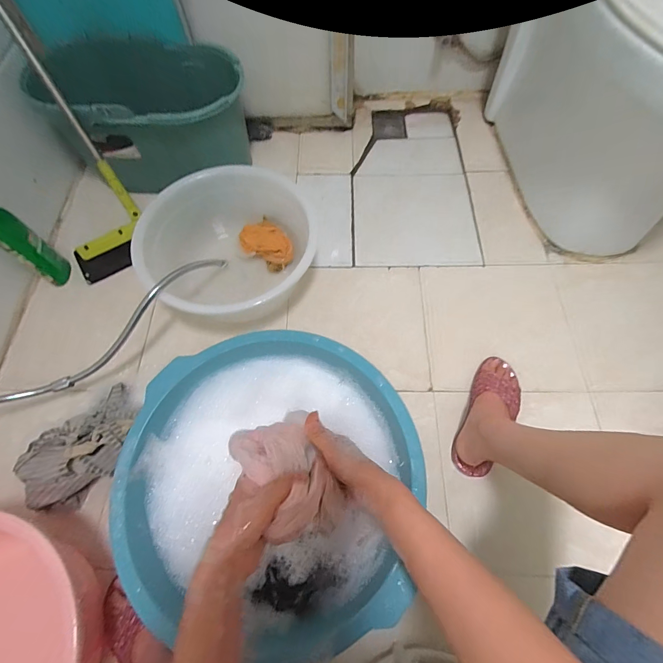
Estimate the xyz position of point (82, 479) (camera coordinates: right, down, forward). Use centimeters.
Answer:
(-41.3, 24.5, 57.3)

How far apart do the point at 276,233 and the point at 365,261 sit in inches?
8.29

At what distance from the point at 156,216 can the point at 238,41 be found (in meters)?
0.47

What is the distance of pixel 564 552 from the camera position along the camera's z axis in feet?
1.83

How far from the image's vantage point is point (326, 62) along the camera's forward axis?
0.82 metres

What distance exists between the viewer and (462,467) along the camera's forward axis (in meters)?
0.61

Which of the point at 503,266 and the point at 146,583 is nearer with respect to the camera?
the point at 146,583

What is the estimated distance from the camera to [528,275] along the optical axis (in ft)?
2.52

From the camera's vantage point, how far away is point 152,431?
1.569ft

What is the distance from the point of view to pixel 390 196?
89.1 cm

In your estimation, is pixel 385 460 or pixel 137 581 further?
pixel 385 460

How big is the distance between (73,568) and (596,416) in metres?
0.89

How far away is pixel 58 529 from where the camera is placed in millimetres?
594

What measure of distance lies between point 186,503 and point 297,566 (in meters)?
0.17

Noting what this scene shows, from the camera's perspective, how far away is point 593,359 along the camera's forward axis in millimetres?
695

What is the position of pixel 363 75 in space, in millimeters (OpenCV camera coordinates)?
(93, -740, 1000)

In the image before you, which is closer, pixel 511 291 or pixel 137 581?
pixel 137 581

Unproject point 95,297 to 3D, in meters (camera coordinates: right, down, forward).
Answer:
(-0.521, -0.076, 0.762)

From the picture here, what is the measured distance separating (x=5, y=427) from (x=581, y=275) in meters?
1.21

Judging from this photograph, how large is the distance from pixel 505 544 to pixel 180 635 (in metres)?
0.52

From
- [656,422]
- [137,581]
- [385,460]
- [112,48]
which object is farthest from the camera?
[112,48]

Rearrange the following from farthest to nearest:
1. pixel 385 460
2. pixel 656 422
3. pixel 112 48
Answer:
pixel 112 48
pixel 656 422
pixel 385 460

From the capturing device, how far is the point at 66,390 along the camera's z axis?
63.7cm
